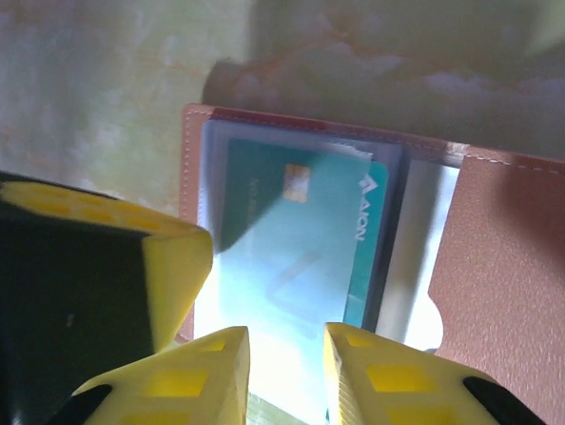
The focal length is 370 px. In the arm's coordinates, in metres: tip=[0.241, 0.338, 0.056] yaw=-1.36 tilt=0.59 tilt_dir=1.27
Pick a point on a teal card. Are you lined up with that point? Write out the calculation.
Teal card: at (301, 244)
Where the gripper would land: (326, 303)
Gap right in the picture ≈ -0.008 m
Gap up in the picture ≈ 0.018 m
Picture right, in the arm's axes = (cos(yaw), sin(yaw)) = (cos(-1.36), sin(-1.36)) = (0.209, -0.978)
Picture up, in the arm's axes = (-sin(yaw), cos(yaw)) = (0.978, 0.209)
Move = gap right × picture right + gap up × picture up = -0.008 × (0.209, -0.978) + 0.018 × (0.978, 0.209) = (0.016, 0.012) m
New position = tip + move = (0.241, 0.338) + (0.016, 0.012) = (0.257, 0.350) m
Distance to move = √(0.016² + 0.012²) = 0.02000 m
Lined up (within 0.02 m)? 0.02000 ≥ 0.02, so no
